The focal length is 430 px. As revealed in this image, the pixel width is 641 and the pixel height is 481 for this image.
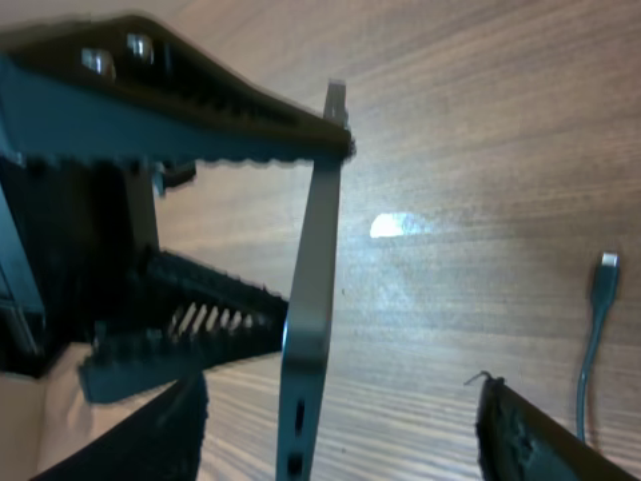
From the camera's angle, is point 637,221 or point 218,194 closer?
point 637,221

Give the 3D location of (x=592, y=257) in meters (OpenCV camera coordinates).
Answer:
(0.165, 0.010, 0.253)

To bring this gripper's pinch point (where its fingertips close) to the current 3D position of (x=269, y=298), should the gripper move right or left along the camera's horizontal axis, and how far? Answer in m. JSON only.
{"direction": "left", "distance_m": 0.024}

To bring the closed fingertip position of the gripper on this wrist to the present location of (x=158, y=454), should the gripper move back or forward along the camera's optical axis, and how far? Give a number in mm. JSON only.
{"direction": "back", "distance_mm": 22}

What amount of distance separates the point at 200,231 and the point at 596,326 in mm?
436

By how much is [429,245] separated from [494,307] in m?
0.068

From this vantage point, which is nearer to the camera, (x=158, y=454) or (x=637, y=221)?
(x=158, y=454)

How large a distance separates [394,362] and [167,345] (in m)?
0.223

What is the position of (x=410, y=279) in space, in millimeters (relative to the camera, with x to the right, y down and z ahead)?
(71, 31, 336)

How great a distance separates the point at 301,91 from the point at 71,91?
38.9 cm

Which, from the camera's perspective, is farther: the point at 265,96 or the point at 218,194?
the point at 218,194

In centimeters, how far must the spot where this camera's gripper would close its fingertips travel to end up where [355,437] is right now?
28.3

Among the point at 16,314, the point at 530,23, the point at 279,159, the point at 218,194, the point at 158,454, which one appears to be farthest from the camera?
the point at 218,194

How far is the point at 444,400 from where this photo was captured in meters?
0.303

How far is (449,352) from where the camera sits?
306 millimetres

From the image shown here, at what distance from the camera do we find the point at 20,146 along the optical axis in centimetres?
9.6

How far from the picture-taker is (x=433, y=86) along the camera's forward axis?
1.144 ft

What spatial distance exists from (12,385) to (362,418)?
28.72 inches

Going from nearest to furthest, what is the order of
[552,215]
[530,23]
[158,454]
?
[158,454] → [552,215] → [530,23]

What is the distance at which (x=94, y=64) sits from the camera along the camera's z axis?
10.2cm

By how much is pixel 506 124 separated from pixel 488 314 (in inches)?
5.32

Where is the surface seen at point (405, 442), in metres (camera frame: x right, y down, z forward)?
(0.063, 0.151, 0.318)

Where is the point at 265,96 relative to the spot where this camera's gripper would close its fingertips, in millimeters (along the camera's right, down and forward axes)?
(-20, -75, 29)

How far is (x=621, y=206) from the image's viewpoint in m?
0.246

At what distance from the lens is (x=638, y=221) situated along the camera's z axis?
24.0 centimetres

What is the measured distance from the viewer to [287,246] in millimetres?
436

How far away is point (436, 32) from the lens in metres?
0.355
